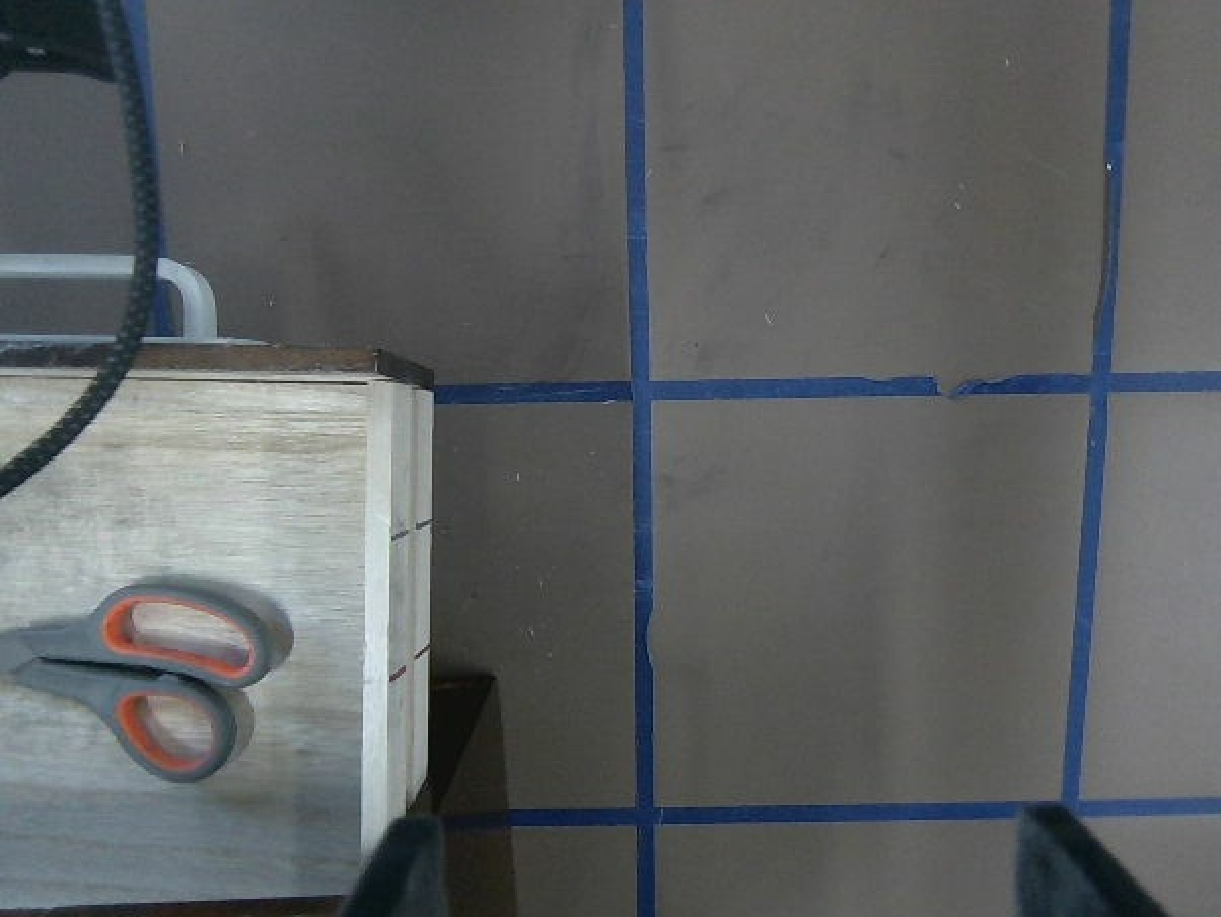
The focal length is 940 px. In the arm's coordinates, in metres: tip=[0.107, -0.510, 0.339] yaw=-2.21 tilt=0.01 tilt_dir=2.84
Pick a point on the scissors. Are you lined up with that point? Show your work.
Scissors: pixel (159, 662)
Going straight down, the gripper lands at: (678, 522)
Gap right in the picture ≈ -0.211 m
Gap up in the picture ≈ -0.032 m
Picture right, in the arm's axes = (cos(yaw), sin(yaw)) = (cos(-2.21), sin(-2.21)) = (-0.597, -0.803)
Picture up, in the arm's axes = (-sin(yaw), cos(yaw)) = (0.803, -0.597)
Move = gap right × picture right + gap up × picture up = -0.211 × (-0.597, -0.803) + (-0.032) × (0.803, -0.597) = (0.100, 0.189) m
Target = tip + move = (0.107, -0.510) + (0.100, 0.189) = (0.207, -0.321) m
Distance to move = √(0.100² + 0.189²) = 0.214 m
Lined up (within 0.02 m)? 0.214 ≥ 0.02, so no
